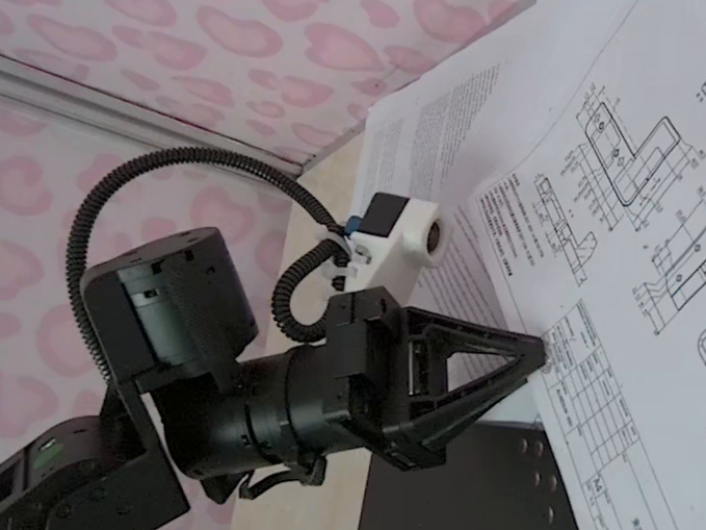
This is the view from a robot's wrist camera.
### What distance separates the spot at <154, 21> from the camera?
71.8 cm

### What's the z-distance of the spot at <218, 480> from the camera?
43.0 cm

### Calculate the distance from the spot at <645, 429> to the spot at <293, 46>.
50.7 cm

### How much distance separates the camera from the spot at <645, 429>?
29.9 cm

